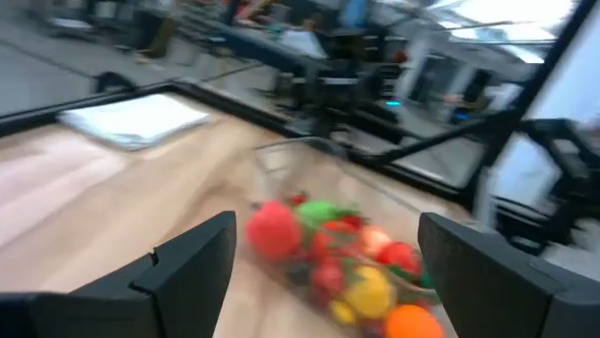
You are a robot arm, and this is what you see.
What's the distance from my viewpoint to the surface at x=162, y=139 (centimeters)? Just the number.
53.7

Measure how much further back the surface at x=17, y=18 is relative to the surface at x=267, y=297. Measure in centimeters. Just the number.
299.3

Is the surface at x=188, y=182 nearer to the camera than the surface at x=68, y=222, or the other way round?
surface at x=68, y=222

distance from the surface at x=68, y=222 to the surface at x=2, y=220 (centimeters)? Just the number.
5.2

From the viewpoint of this shot, is the surface at x=2, y=220 under 53cm away? Answer yes or no.
Yes.

How far from the surface at x=17, y=18 is the surface at x=59, y=175 (centimeters)? Just the number.
421.1

